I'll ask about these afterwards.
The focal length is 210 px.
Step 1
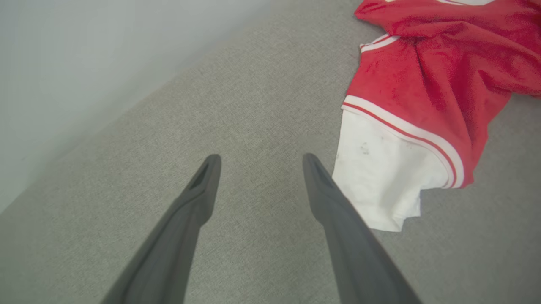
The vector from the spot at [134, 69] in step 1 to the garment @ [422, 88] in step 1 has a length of 50.5 centimeters.
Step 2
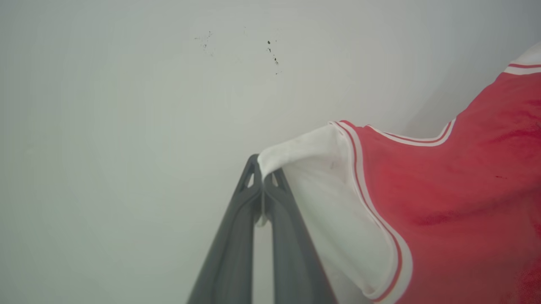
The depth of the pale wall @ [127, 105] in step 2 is 30.8 centimeters.
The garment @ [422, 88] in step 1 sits 22.7 centimeters from the camera.
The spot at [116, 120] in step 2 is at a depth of 30.6 centimeters.
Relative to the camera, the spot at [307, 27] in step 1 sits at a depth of 30.8 centimeters.
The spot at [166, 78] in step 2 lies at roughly 31.9 centimeters from the camera.
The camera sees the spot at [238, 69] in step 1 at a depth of 29.9 centimeters.
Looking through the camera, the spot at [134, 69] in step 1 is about 42.4 centimeters away.
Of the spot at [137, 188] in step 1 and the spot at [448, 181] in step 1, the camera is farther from the spot at [137, 188] in step 1.
